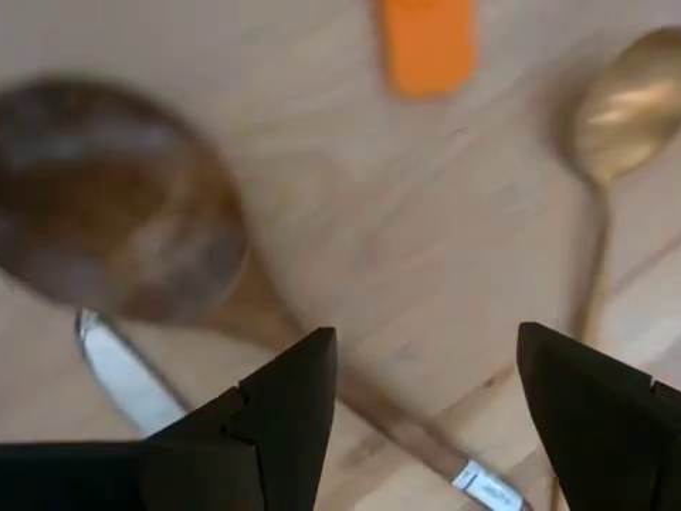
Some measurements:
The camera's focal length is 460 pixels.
side-to-side offset of the brass spoon at (627, 85) from fingertips
A: 7.7 cm to the right
B: 7.7 cm to the left
A
The gripper tips — how far from the orange spatula at (429, 41)?
A: 13.8 cm
B: 21.5 cm
C: 33.6 cm
D: 8.8 cm
D
left/right + up/down from the gripper axis to the knife blade at (129, 376)
A: 8.7 cm to the right, 2.5 cm down
B: 8.7 cm to the left, 2.5 cm down
C: 8.7 cm to the left, 2.5 cm up
D: 8.7 cm to the right, 2.5 cm up
B
how far do the fingers have to go forward to get to the knife blade at (129, 376)
Give it in centimeters.
2.1 cm
In gripper-forward terms, how far away is the brass spoon at (627, 85) from the tips?
A: 7.6 cm
B: 14.2 cm
A
you need to point at the brass spoon at (627, 85) - up or down in your camera picture?
A: up
B: down
A
